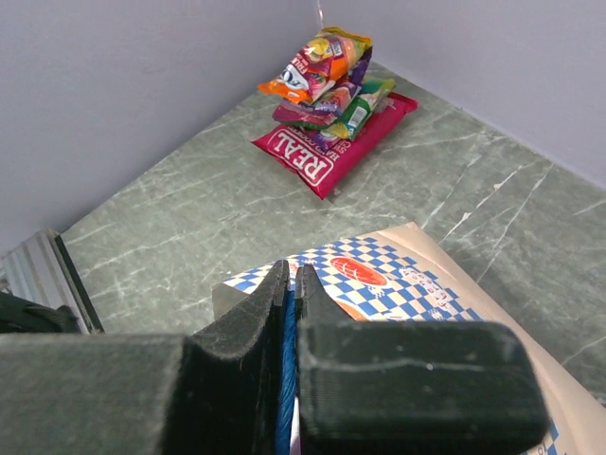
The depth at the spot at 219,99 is 78.9 centimeters.
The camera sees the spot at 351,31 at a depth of 78.4 centimeters.
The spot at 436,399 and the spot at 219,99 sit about 83.3 centimeters from each other.
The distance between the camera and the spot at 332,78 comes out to 57.0 centimeters.
